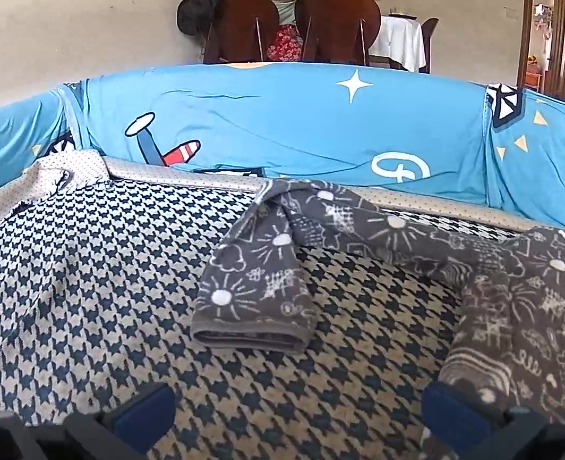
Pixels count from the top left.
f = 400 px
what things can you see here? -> a grey patterned garment, a houndstooth sheet, a blue cartoon-print bumper, gripper jaws, and some chairs and a table in the back.
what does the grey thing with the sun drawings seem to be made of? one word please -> fabric
How much distance lies between the houndstooth-covered seat at (82, 299) and the point at (182, 368), point to point? -> 14.3 centimetres
Which is closest to the camera between the point at (326, 297) and the point at (81, 91)? -> the point at (326, 297)
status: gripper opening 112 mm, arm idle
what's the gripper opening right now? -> the gripper opening is 112 mm.
Find the depth of the blue cartoon-print cushion at (294, 129). -> 55.2 centimetres
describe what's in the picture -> a grey garment with white sun doodles lies on a houndstooth-covered surface edged by a blue padded bumper, with two gripper jaws in front and furniture behind.
